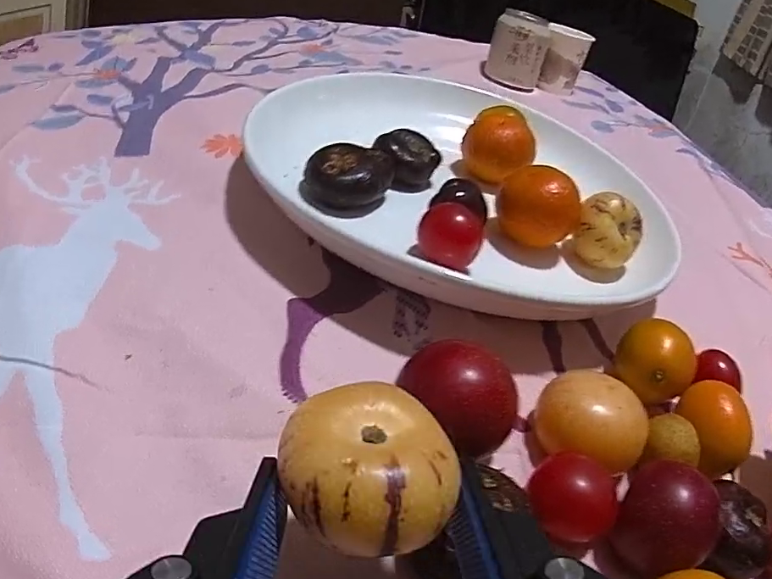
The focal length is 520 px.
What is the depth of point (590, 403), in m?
0.17
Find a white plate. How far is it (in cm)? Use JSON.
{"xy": [286, 132], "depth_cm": 28.6}
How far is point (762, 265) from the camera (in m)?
0.31
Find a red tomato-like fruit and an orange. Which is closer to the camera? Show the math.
Red tomato-like fruit: at (460, 381), depth ≈ 15.4 cm
Orange: at (535, 201), depth ≈ 24.0 cm
Compare the depths: 15.4 < 24.0
Closer: red tomato-like fruit
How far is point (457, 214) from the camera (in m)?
0.22
